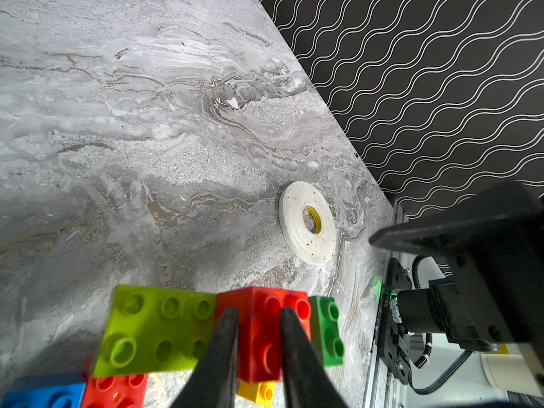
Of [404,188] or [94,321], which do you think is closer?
[94,321]

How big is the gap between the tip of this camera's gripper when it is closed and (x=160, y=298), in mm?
45

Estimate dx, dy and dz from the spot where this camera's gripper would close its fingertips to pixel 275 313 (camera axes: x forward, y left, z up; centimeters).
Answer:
(0.1, -0.6, 0.3)

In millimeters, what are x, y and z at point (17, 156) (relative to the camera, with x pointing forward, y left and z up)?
(156, 186, 32)

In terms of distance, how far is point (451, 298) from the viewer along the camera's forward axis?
0.346 m

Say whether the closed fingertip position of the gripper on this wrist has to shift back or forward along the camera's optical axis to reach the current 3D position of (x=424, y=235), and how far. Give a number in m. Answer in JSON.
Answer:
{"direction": "forward", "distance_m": 0.041}

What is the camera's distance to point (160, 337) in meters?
0.096

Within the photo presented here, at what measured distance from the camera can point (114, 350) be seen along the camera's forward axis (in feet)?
0.279

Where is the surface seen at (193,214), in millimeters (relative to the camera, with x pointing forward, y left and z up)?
(236, 82, -9)

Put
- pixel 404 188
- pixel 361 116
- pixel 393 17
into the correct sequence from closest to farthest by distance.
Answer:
pixel 393 17 → pixel 361 116 → pixel 404 188

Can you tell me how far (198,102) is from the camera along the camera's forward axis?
28.8cm

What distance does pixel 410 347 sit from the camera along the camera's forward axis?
41.1 cm

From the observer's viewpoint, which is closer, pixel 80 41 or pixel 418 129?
pixel 80 41

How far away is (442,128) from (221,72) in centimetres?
48.8

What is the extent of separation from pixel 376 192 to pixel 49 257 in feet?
1.938

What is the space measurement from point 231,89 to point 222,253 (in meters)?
0.233

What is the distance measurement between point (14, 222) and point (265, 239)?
0.221 m

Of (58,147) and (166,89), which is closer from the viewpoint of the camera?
(58,147)

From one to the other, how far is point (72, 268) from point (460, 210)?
250mm

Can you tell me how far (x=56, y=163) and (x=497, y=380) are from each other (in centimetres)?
95.9

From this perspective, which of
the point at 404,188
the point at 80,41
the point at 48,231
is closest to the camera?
the point at 48,231

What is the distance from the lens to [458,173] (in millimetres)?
545

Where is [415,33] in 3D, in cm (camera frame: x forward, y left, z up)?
(45.5, -28.6, 31.9)

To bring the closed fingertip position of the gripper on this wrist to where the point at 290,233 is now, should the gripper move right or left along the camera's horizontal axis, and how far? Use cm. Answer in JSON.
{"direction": "right", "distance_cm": 2.9}

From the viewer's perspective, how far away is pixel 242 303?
9.8 centimetres

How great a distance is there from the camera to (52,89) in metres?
0.182

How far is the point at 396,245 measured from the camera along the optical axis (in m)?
0.146
